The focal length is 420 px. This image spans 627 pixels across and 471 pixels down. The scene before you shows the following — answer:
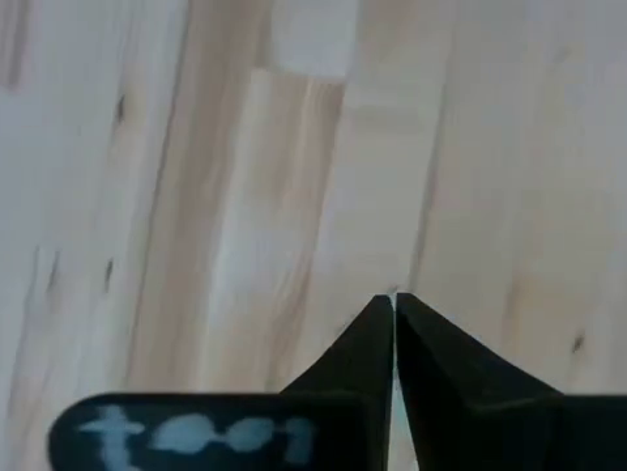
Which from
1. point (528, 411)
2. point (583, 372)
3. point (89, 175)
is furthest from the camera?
point (89, 175)

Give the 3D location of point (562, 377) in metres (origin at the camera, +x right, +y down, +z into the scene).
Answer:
(0.111, 0.063, 0.176)

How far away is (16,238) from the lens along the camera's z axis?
0.21m

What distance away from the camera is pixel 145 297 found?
205 mm

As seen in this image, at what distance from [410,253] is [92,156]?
15.6 cm

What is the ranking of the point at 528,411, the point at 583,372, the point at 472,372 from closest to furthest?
the point at 528,411 < the point at 472,372 < the point at 583,372

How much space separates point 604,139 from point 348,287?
0.434ft

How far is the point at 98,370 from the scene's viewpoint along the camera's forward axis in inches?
8.17

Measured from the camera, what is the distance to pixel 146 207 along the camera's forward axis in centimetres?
20.5

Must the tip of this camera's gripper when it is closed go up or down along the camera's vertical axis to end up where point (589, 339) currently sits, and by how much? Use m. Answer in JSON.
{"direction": "down", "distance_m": 0.026}

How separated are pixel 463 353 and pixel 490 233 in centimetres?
12.6

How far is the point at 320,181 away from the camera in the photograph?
19.4 centimetres

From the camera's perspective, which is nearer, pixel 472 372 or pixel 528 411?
pixel 528 411

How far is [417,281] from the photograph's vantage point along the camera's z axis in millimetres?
186

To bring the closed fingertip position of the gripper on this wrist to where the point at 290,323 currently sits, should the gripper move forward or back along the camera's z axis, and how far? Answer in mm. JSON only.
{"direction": "forward", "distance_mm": 87}

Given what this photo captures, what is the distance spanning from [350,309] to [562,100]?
0.13m

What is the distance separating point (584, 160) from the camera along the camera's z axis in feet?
0.58

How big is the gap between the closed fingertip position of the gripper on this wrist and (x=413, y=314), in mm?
19

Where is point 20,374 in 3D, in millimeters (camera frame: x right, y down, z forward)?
(-138, 66, 213)

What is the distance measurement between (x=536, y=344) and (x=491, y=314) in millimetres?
24

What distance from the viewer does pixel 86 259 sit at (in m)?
0.21

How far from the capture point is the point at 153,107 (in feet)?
0.68

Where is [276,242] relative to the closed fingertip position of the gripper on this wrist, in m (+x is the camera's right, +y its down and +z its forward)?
(-0.038, -0.017, 0.088)

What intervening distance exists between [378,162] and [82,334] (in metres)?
0.16

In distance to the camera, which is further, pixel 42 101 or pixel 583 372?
pixel 42 101

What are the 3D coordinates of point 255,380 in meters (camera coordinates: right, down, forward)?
(-0.026, 0.066, 0.196)

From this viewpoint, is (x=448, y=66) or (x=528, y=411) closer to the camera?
(x=528, y=411)
